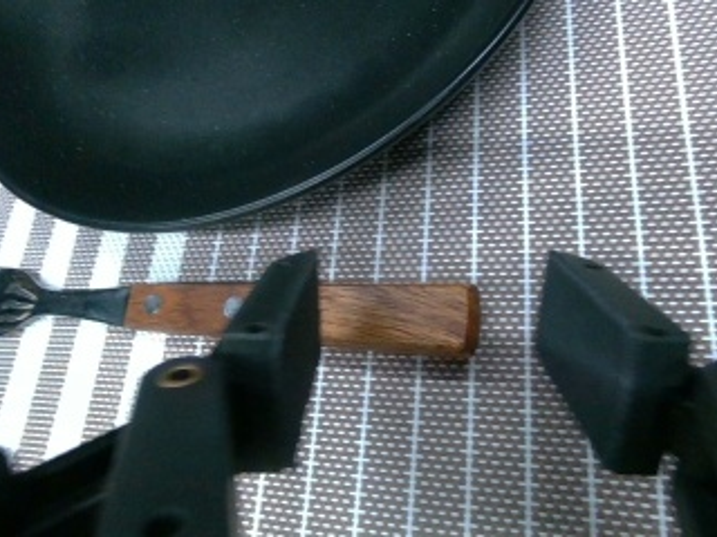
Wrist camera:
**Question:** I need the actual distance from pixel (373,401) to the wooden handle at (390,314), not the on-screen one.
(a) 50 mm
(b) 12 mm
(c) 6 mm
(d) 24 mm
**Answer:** (d) 24 mm

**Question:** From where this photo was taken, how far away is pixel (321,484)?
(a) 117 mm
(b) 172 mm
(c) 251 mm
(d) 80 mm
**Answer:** (a) 117 mm

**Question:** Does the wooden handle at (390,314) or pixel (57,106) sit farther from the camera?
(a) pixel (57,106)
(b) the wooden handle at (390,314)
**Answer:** (a) pixel (57,106)

